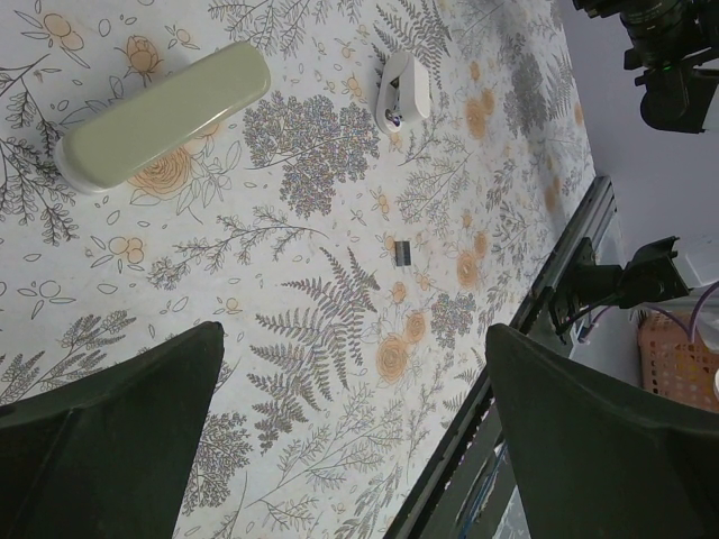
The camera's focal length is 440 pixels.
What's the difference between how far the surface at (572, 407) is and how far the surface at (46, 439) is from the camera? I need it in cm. 2.2 cm
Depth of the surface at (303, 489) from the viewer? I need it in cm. 30.4 cm
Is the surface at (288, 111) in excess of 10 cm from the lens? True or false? true
